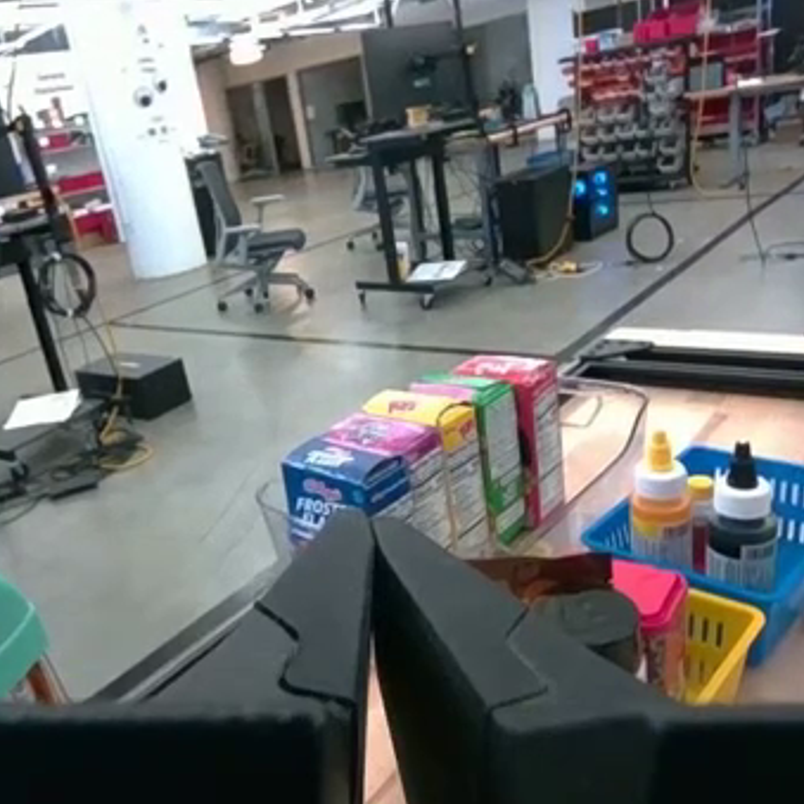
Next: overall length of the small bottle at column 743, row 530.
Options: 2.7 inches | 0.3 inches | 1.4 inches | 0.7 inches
2.7 inches
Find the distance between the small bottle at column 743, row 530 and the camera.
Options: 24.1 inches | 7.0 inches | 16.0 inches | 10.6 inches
16.0 inches
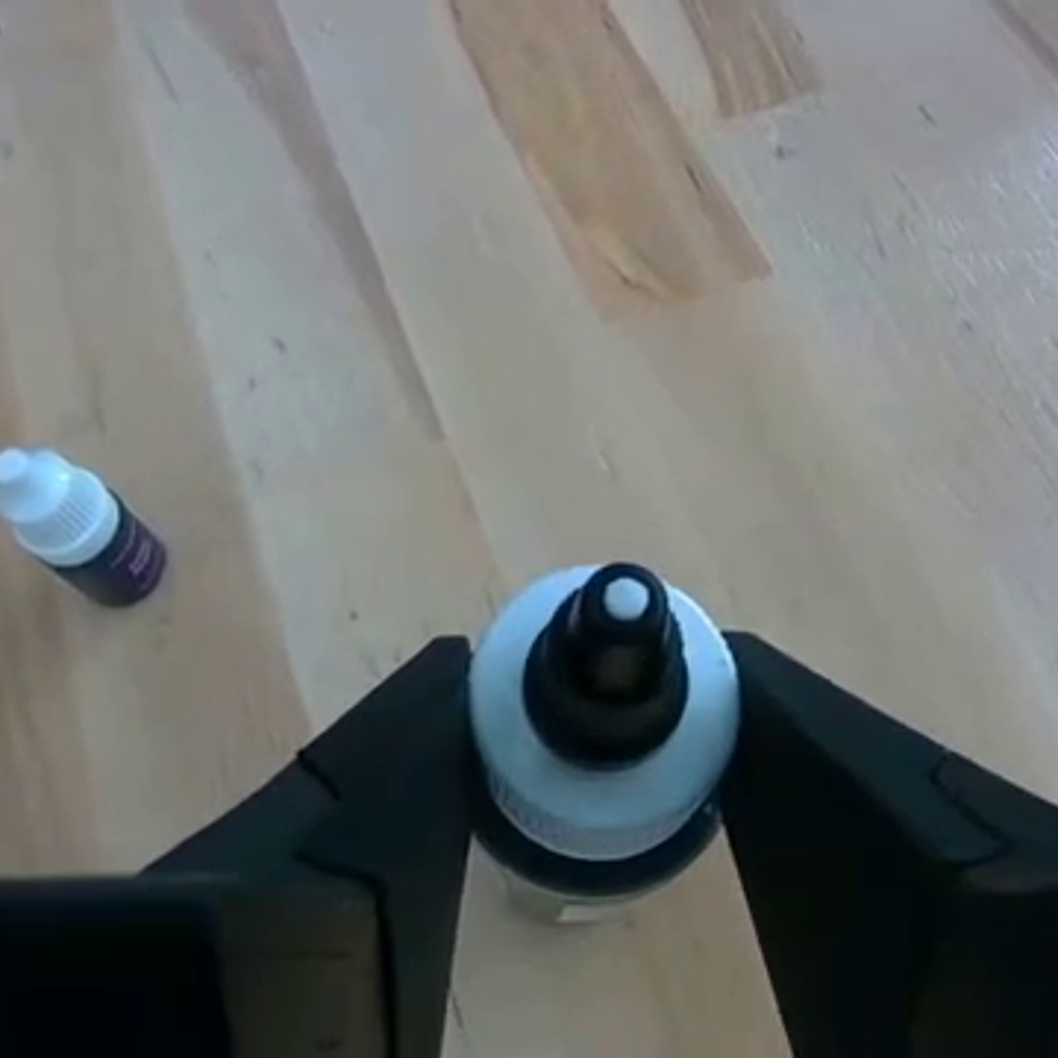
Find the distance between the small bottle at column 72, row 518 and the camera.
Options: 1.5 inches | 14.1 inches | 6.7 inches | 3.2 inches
6.7 inches
